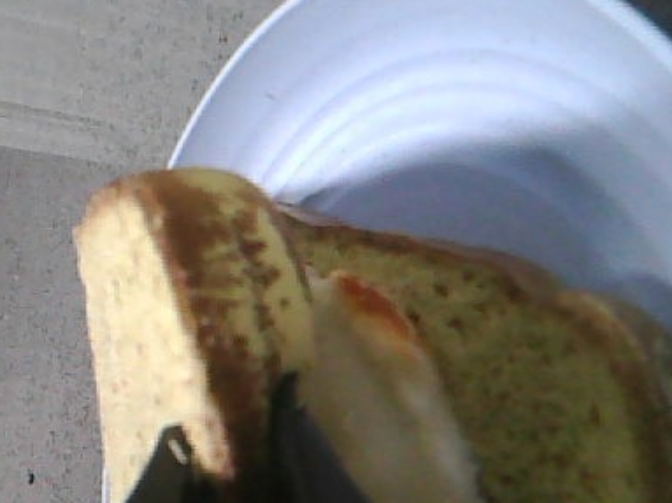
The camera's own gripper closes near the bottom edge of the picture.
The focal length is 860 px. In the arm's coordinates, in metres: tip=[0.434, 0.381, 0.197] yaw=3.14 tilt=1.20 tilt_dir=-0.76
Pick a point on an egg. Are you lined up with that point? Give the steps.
Egg: pixel (371, 377)
Going straight down, the gripper lands at: (448, 493)
Error right in the picture ≈ -0.002 m
Error up in the picture ≈ 0.018 m
Picture right, in the arm's axes = (cos(yaw), sin(yaw)) = (cos(3.14), sin(3.14)) = (-1.000, 0.002)
Picture up, in the arm's axes = (-sin(yaw), cos(yaw)) = (-0.002, -1.000)
Move = error right · picture right + error up · picture up = -0.002 · (-1.000, 0.002) + 0.018 · (-0.002, -1.000) = (0.002, -0.018) m
Target = tip + move = (0.434, 0.381) + (0.002, -0.018) = (0.436, 0.363) m
Length of the move = √(0.002² + (-0.018)²) = 0.018 m
Lined up (within 0.02 m)? 0.018 < 0.02, so yes
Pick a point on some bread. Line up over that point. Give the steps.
Bread: pixel (176, 300)
Going straight down, the gripper lands at: (448, 493)
Error right in the picture ≈ 0.014 m (measured parallel to the ground, though from here the point appears left of the landing spot)
Error up in the picture ≈ 0.021 m
Picture right, in the arm's axes = (cos(yaw), sin(yaw)) = (cos(3.14), sin(3.14)) = (-1.000, 0.002)
Picture up, in the arm's axes = (-sin(yaw), cos(yaw)) = (-0.002, -1.000)
Move = error right · picture right + error up · picture up = 0.014 · (-1.000, 0.002) + 0.021 · (-0.002, -1.000) = (-0.014, -0.021) m
Target = tip + move = (0.434, 0.381) + (-0.014, -0.021) = (0.420, 0.360) m
Length of the move = √((-0.014)² + (-0.021)²) = 0.025 m
Lined up already (within 0.02 m)? 0.025 ≥ 0.02, so no
